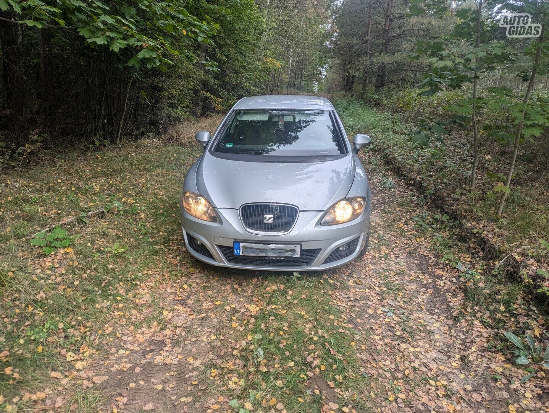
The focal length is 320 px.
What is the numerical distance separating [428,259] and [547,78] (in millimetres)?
3778

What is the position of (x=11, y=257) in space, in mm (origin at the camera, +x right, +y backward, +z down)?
(-2589, -3131, 498)

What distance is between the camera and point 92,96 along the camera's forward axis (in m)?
7.06

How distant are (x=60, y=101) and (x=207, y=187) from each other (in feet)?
17.4

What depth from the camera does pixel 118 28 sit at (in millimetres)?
4137

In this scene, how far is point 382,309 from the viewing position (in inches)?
126

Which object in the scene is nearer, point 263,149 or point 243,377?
point 243,377

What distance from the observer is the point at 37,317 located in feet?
8.58

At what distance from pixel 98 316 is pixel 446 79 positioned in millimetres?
5080

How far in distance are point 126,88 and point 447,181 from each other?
23.9 feet

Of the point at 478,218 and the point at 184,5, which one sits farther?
the point at 184,5

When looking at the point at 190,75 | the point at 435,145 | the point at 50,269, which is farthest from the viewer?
the point at 190,75

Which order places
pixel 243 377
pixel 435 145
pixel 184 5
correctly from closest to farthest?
1. pixel 243 377
2. pixel 184 5
3. pixel 435 145

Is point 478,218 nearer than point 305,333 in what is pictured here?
No

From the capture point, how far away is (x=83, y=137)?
708 cm

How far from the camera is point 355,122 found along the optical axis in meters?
12.9

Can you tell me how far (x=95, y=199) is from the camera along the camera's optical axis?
468cm

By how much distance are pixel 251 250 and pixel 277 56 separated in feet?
88.1

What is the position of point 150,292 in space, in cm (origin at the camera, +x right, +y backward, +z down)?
(-125, -322, 87)

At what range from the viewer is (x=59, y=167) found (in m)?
5.76

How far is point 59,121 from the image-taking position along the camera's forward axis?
6.55 metres

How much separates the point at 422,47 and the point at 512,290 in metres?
3.43

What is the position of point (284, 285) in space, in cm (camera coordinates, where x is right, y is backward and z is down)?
(11, -331, 82)
